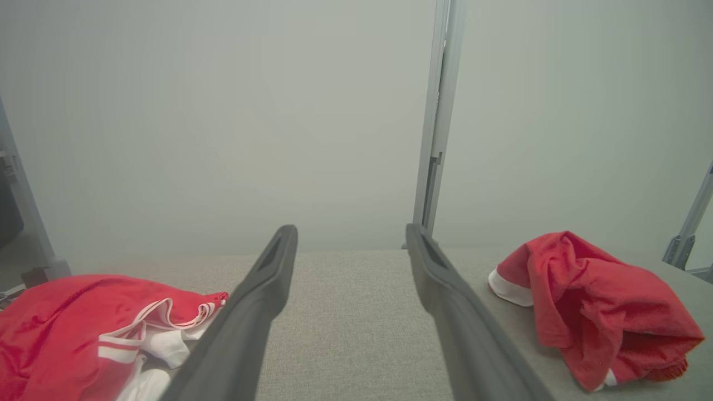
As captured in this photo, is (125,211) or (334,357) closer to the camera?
(334,357)

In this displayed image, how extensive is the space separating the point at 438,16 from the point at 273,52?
0.381 metres

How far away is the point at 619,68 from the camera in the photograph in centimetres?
71.1

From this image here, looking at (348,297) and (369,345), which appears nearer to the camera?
(369,345)

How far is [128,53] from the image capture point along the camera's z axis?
547 mm

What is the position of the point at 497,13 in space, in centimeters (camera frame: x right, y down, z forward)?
(33.7, -42.1, 63.9)

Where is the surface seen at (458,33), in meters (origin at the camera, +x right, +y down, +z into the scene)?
(0.243, -0.374, 0.646)

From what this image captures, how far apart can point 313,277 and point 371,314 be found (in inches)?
4.41

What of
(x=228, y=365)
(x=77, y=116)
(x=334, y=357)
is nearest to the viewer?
(x=228, y=365)

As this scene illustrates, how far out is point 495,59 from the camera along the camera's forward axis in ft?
2.214

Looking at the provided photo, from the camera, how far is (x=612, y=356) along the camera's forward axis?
8.41 inches

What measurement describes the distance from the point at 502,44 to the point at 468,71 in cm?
10.0

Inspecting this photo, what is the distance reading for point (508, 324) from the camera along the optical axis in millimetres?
308

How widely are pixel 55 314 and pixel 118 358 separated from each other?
0.140 meters

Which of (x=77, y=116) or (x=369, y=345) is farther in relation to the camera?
(x=77, y=116)

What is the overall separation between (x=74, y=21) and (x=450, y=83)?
813 millimetres

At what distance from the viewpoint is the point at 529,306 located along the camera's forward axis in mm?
338

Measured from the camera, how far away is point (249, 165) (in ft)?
2.184

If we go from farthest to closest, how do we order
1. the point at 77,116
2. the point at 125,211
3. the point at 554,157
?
the point at 554,157 > the point at 125,211 > the point at 77,116

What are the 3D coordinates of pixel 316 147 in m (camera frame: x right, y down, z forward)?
(-0.094, -0.109, 0.678)

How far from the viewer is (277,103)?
0.632m

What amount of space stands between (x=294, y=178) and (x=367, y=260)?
329 mm

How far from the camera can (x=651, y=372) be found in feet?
0.747
